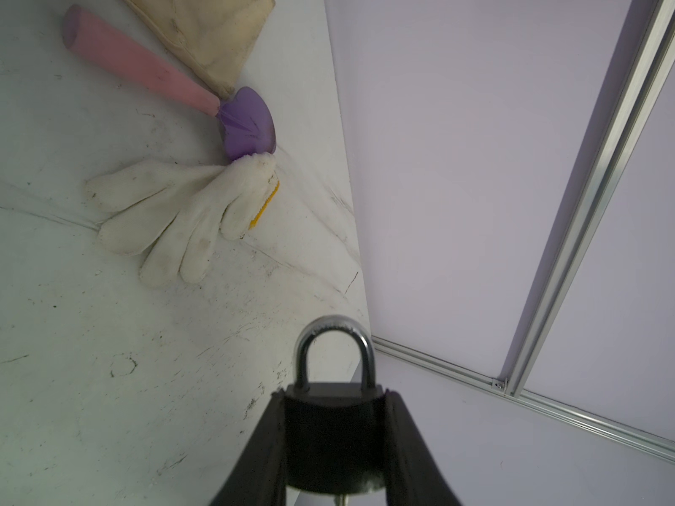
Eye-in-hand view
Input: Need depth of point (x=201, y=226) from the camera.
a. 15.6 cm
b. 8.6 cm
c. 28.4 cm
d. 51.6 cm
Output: c
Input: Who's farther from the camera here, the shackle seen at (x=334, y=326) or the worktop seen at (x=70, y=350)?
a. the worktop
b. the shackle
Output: a
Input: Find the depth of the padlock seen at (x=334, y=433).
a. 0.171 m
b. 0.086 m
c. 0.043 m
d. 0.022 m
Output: b
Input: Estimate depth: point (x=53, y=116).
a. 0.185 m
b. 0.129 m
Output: a
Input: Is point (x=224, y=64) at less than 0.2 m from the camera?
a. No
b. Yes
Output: a
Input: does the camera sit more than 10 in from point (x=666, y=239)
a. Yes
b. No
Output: a
